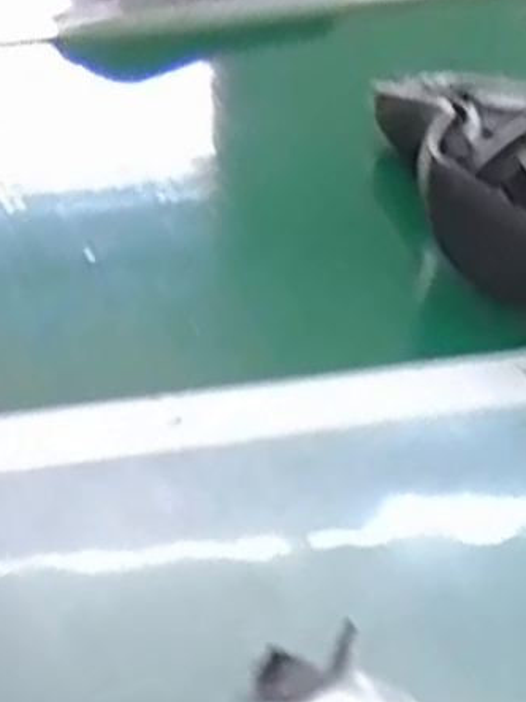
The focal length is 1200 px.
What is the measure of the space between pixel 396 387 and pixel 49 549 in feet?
0.66

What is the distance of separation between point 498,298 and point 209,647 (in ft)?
1.02

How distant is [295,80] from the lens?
1.13 metres

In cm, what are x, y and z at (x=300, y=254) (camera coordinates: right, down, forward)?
(3.5, -9.3, 119.5)

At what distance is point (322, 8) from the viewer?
42.90 inches

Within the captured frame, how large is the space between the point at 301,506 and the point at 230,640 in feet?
0.26

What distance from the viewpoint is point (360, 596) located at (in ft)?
1.57

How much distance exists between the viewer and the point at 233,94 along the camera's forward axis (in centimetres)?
113.4

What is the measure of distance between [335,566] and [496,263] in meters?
0.26

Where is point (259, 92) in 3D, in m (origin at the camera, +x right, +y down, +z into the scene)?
(-0.005, -0.234, 1.133)

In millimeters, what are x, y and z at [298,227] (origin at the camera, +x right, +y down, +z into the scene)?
(33, -117, 1180)

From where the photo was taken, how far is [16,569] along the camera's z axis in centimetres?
50.1

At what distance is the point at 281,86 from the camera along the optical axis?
3.698ft

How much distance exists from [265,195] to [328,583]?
73.7cm

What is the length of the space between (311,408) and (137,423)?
0.09 metres

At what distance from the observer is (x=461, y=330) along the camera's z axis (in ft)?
2.38

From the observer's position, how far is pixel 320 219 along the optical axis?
1.18 m

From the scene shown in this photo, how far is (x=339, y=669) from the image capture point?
1.511 ft
